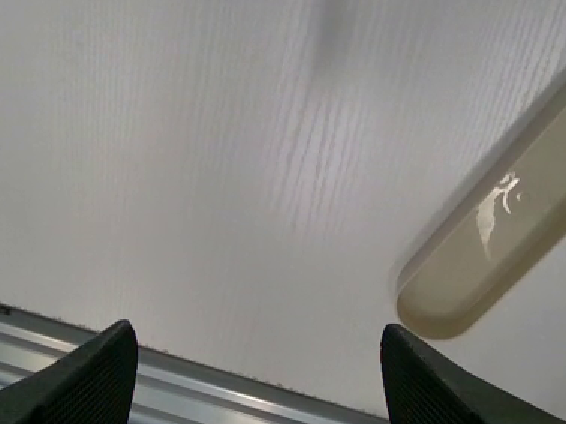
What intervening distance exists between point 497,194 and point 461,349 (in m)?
0.106

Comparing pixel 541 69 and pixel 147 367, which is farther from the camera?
pixel 147 367

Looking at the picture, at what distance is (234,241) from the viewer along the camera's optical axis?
36.2 centimetres

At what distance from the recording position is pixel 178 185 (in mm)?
353

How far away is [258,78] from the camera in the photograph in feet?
1.047

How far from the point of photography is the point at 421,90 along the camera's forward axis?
0.306 m

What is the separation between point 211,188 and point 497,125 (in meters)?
0.161

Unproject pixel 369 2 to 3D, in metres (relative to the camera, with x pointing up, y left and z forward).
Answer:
(0.102, -0.042, 0.294)

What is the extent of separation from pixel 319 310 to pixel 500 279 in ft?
0.360

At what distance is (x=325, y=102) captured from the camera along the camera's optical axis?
12.49 inches

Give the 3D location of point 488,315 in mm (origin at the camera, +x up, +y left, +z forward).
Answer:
(-62, -123, 350)

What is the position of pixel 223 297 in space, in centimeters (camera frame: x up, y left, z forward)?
(-5.6, 3.9, 38.0)

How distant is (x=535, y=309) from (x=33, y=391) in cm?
31.6

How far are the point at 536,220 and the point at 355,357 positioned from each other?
0.141 meters

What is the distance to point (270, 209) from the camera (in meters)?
0.348

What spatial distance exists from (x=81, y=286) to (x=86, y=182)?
0.263 feet

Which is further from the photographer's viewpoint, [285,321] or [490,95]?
[285,321]

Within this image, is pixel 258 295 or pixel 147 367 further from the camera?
pixel 147 367

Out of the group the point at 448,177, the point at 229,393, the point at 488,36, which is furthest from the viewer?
the point at 229,393

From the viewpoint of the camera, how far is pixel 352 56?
1.003 ft

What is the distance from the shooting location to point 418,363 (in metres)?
0.111

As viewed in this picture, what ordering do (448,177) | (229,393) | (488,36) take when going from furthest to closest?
(229,393) > (448,177) > (488,36)

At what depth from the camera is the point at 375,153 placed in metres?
0.324
